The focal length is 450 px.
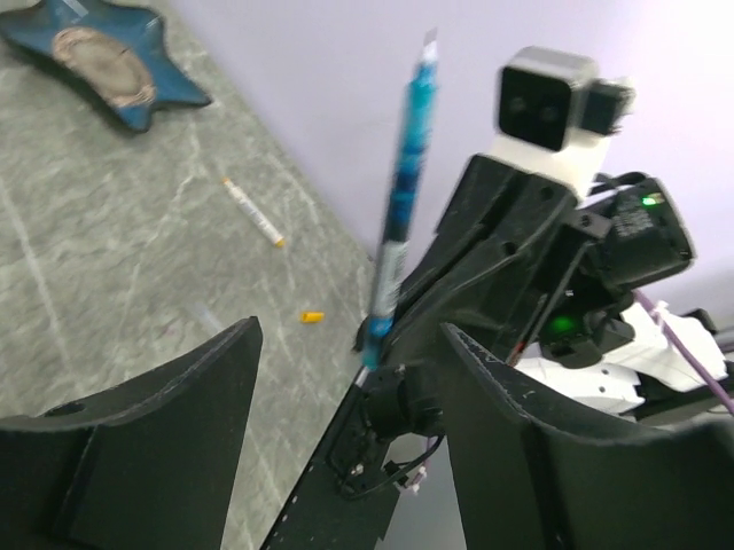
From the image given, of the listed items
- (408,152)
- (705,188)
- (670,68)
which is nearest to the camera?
(408,152)

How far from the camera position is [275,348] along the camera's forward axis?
1.677 ft

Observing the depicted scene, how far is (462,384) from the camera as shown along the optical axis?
0.107 metres

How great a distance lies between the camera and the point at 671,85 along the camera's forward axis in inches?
21.58

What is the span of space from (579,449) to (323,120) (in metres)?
0.722

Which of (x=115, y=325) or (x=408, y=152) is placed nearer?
(x=408, y=152)

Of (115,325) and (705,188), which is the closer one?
(115,325)

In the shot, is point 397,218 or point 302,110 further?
point 302,110

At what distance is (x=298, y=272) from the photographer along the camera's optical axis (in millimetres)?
601

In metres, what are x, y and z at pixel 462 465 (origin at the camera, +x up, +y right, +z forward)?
(-0.045, 0.023, 0.107)

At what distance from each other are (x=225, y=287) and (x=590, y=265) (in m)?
0.368

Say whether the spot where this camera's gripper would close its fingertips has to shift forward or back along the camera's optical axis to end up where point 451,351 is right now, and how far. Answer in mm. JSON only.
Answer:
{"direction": "back", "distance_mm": 27}

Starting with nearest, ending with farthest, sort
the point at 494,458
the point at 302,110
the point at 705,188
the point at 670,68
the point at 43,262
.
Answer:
the point at 494,458 < the point at 43,262 < the point at 670,68 < the point at 705,188 < the point at 302,110

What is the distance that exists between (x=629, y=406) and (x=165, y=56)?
675mm

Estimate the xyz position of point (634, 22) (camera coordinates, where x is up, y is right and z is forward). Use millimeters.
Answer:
(306, 322, 530)

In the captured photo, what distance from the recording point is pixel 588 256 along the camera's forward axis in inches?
10.80

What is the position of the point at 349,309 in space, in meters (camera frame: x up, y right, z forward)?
(-0.046, -0.023, 0.644)

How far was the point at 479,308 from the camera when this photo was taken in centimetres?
22.0

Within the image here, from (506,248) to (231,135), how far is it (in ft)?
1.705

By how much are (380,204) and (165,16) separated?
417 mm

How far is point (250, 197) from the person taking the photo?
0.596 meters

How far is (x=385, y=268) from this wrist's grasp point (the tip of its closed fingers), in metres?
0.027

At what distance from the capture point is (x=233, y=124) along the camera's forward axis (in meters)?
0.641

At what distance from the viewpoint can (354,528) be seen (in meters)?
0.474

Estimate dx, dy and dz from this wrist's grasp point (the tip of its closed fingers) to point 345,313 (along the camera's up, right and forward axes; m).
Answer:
(-0.032, -0.022, 0.486)

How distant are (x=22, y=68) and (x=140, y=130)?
0.386 ft

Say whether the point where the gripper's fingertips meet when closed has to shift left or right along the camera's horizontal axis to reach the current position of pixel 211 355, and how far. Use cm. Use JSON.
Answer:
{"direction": "left", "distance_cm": 3.1}
